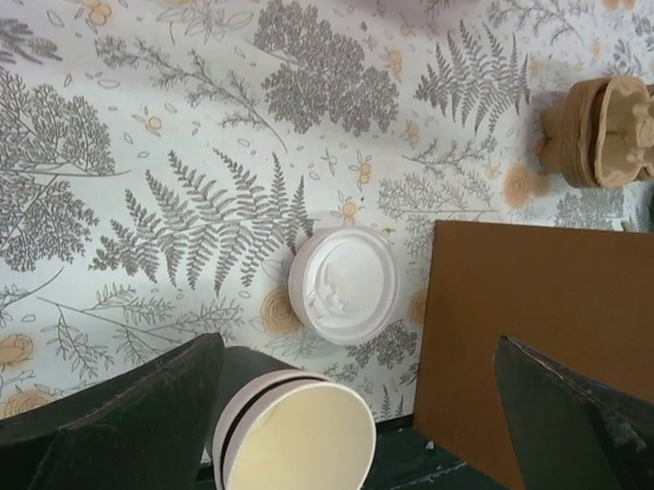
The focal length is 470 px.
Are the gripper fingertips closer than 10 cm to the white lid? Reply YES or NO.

NO

